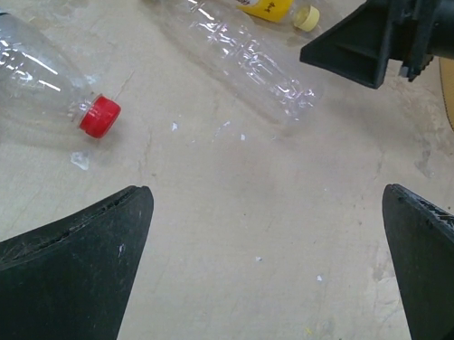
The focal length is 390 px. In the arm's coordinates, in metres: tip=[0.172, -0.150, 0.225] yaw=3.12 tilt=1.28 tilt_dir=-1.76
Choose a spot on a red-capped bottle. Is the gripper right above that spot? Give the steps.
Red-capped bottle: pixel (14, 63)
Where the gripper would land: (144, 247)
Error right in the image ≈ -0.115 m
Error up in the image ≈ 0.111 m
Image right, in the arm's axes = (cos(yaw), sin(yaw)) = (cos(3.12), sin(3.12)) = (-1.000, 0.022)
Image up, in the arm's axes = (-sin(yaw), cos(yaw)) = (-0.022, -1.000)
Move = error right · image right + error up · image up = -0.115 · (-1.000, 0.022) + 0.111 · (-0.022, -1.000) = (0.113, -0.114) m
Goal = tip + move = (0.172, -0.150) + (0.113, -0.114) = (0.285, -0.264) m
Length of the move = √(0.113² + (-0.114)²) = 0.161 m
Lined up (within 0.02 m)? 0.161 ≥ 0.02, so no
